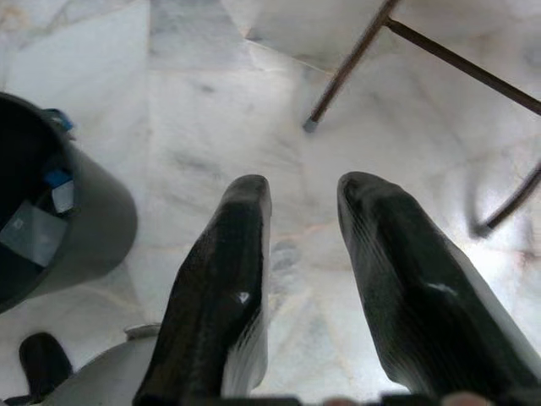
Question: does the point at column 330, row 79 sit further than 2000 mm away from the lens
(Y/N)
Answer: N

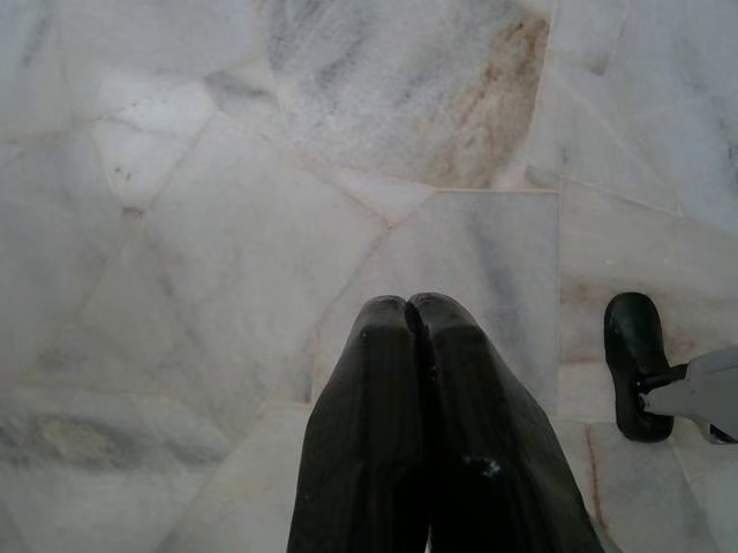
Question: does the point at column 638, row 535 sit further than 1000 mm away from the lens
(Y/N)
Answer: N

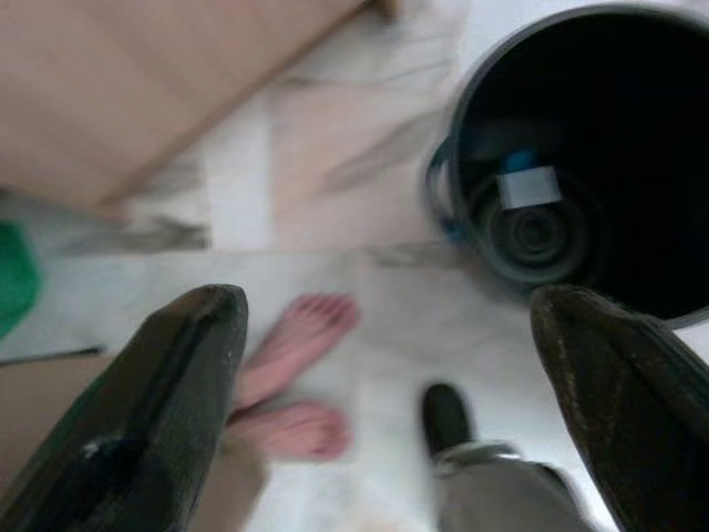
Question: does the point at column 289, row 279 sit further than 950 mm away from the lens
(Y/N)
Answer: N

